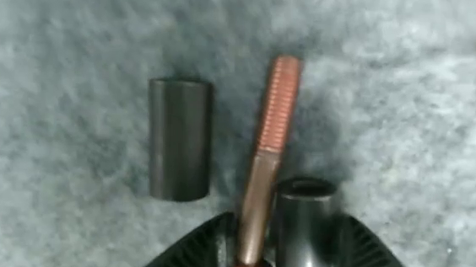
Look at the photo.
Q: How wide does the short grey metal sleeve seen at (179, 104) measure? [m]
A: My estimate is 0.017 m.
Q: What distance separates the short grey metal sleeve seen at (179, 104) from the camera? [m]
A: Depth: 0.102 m.
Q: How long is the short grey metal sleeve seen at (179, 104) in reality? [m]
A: Looks like 0.033 m.
